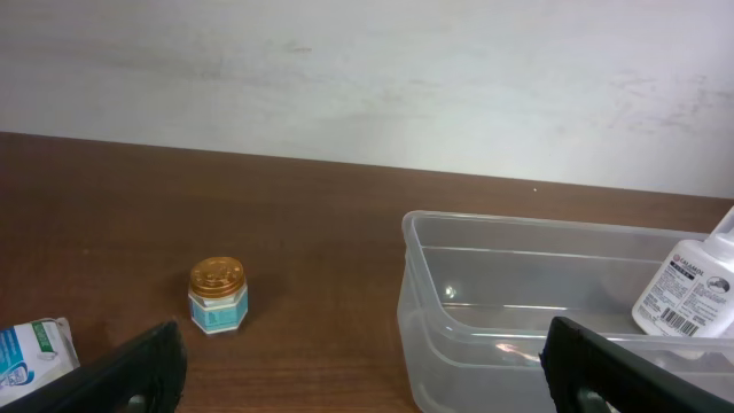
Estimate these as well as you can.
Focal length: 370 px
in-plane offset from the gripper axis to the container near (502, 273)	right by 12.7 cm; down by 13.8 cm
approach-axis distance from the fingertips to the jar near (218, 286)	15.1 cm
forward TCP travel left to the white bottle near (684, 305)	19.1 cm
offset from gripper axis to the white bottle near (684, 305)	right by 28.6 cm; down by 15.4 cm
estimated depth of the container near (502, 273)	35.0 cm
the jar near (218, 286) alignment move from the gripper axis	left by 11.1 cm; down by 10.2 cm
